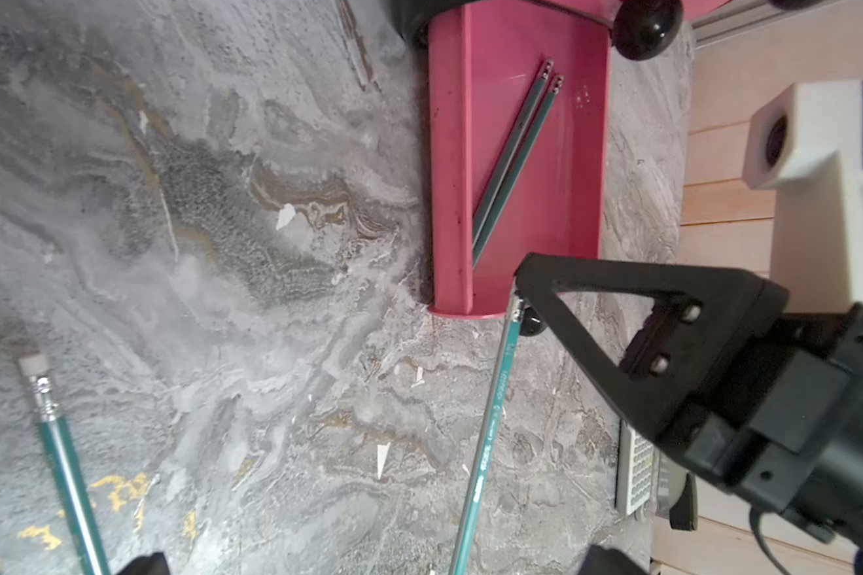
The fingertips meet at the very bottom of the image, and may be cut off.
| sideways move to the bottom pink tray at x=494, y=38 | 2.7 in to the right |
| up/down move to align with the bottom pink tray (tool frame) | 4.3 in up |
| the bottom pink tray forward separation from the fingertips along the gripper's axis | 9.4 in |
